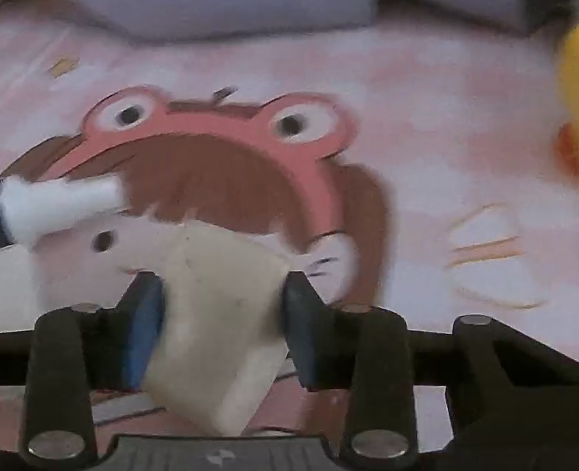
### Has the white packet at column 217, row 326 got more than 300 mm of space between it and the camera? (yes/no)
No.

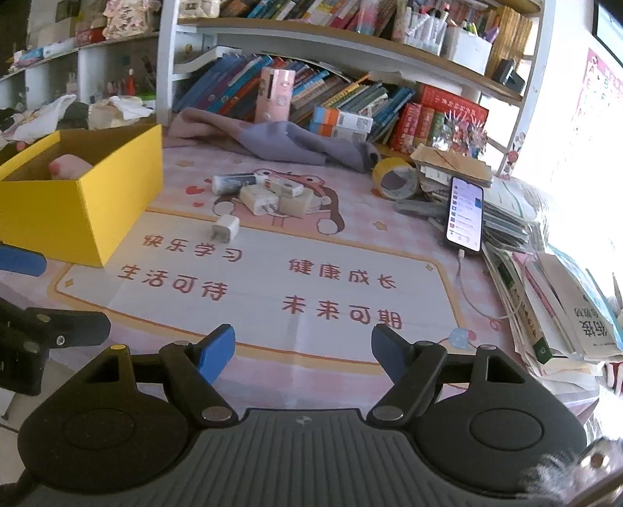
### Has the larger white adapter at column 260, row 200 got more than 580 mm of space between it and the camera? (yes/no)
No.

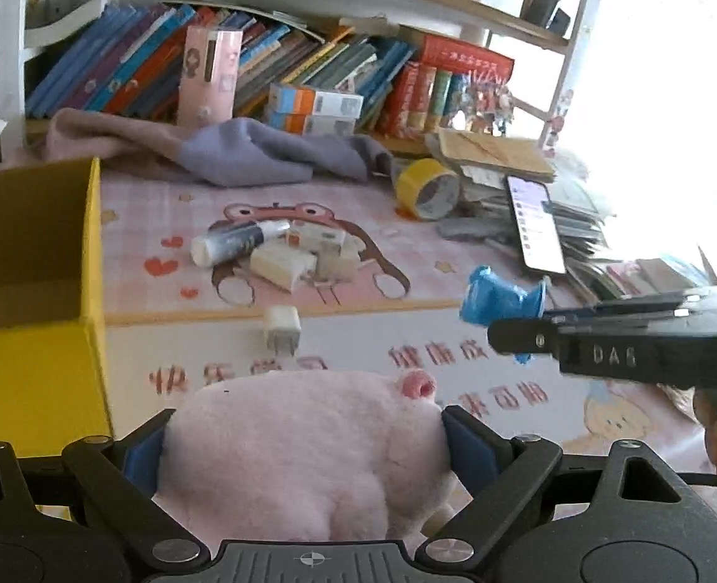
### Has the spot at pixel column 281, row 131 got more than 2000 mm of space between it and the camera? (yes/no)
No.

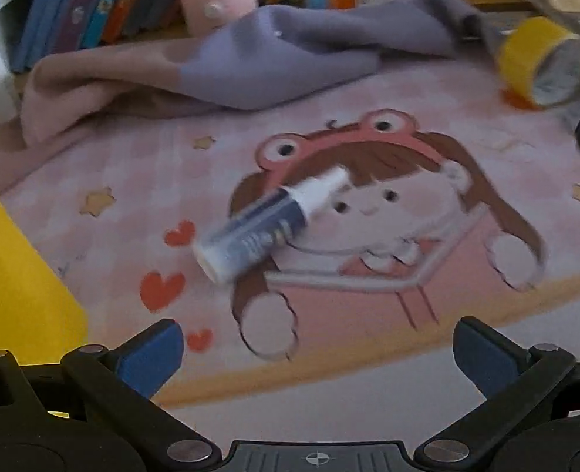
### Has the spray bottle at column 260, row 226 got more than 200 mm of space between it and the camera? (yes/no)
Yes.

